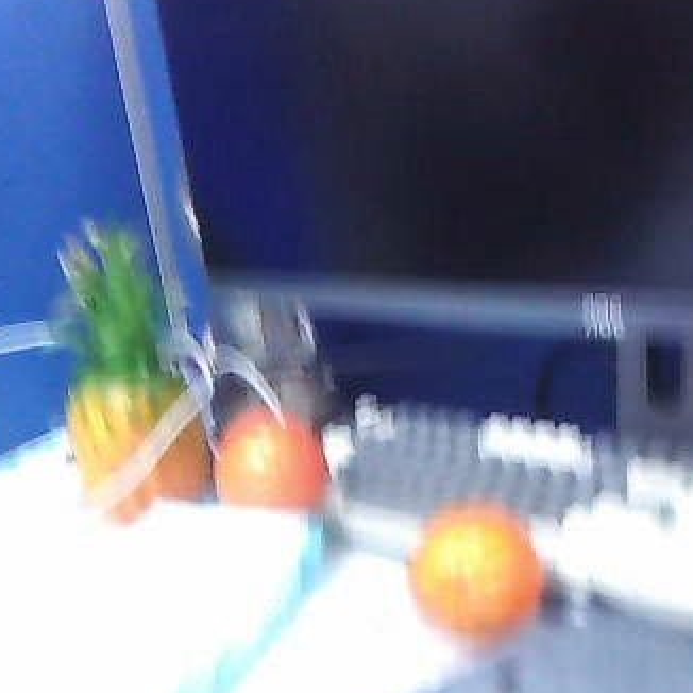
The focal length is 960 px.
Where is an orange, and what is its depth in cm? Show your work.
Pixel: (475, 564)
Edges: (415, 596), (533, 548)
Apparent span = sqrt((533 - 415)**2 + (596 - 548)**2) = 127 px
Physical span ~ 7.1 cm
Depth = focal length * physical span / apparent span = 960 * 7.1 / 127 = 53.7 cm
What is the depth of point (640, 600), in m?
0.524
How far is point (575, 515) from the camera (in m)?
0.595
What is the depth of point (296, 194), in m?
0.629
